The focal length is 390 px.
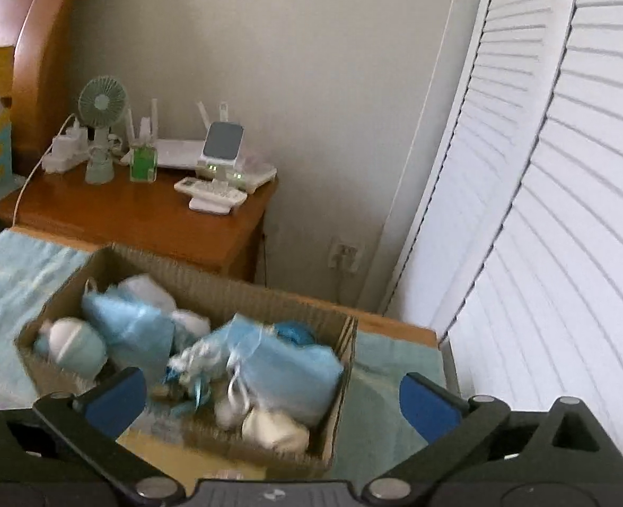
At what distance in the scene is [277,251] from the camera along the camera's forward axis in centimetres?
102.2

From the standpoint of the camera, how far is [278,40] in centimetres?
77.0

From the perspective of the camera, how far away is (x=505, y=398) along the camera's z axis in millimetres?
289

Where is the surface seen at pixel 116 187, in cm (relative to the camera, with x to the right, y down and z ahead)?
(-37.1, -13.3, 69.3)

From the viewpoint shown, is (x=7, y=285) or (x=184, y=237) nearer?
(x=7, y=285)

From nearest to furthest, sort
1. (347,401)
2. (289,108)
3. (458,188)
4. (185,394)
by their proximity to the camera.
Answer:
(185,394)
(347,401)
(458,188)
(289,108)

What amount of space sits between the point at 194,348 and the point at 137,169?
567 millimetres

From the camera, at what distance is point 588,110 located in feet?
0.823

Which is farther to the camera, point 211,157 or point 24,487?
point 211,157

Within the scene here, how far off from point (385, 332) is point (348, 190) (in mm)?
556

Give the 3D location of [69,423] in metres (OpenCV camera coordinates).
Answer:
(-0.053, 0.037, 0.069)

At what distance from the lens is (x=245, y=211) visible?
2.346 feet

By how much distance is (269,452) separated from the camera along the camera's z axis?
20.1 centimetres

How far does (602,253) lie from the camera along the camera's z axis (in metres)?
0.217

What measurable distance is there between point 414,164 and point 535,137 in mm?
527

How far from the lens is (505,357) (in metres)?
0.311

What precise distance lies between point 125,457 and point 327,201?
89.9 centimetres
